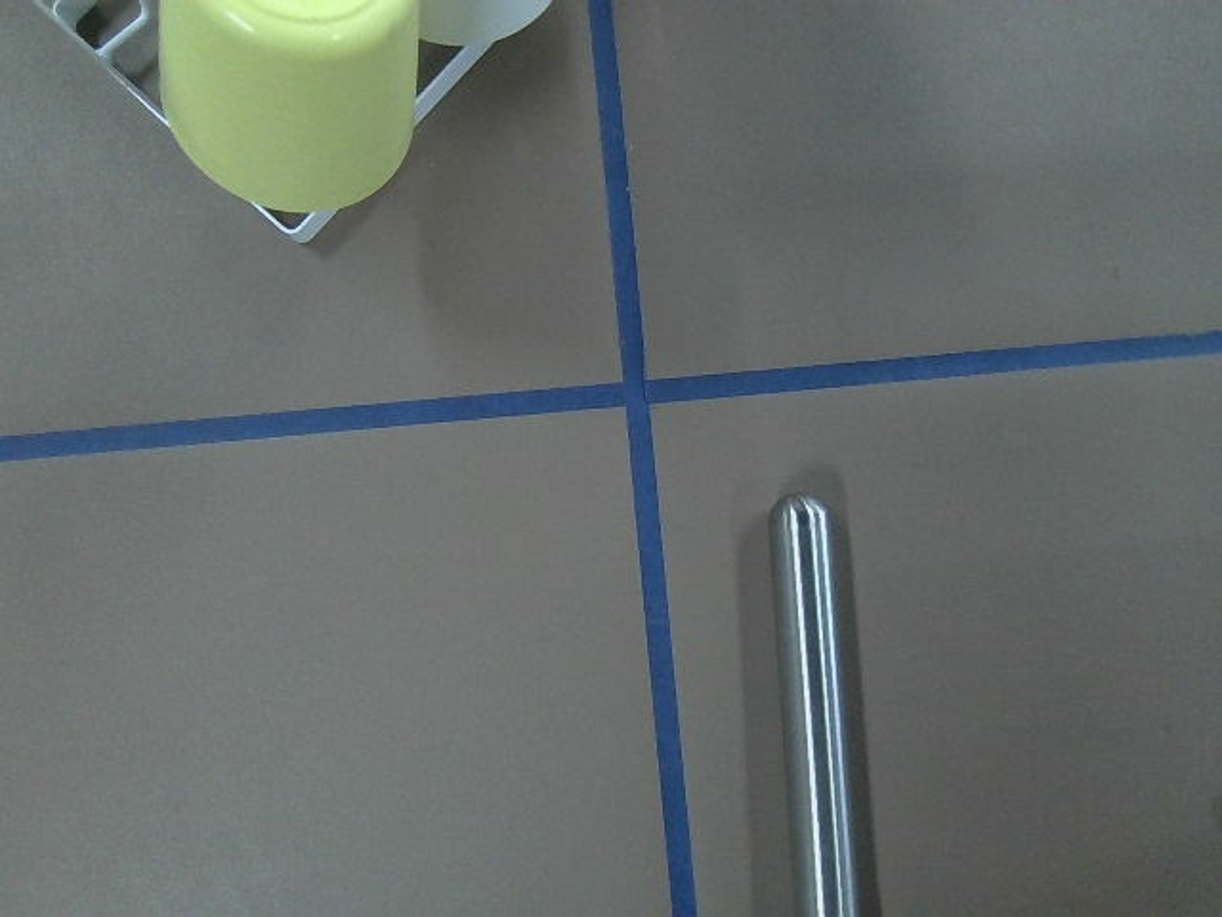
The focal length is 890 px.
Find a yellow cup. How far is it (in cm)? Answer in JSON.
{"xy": [287, 94], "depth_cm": 22.5}
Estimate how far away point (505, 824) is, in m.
0.357
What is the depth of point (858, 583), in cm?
36.4
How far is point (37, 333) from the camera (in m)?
0.354
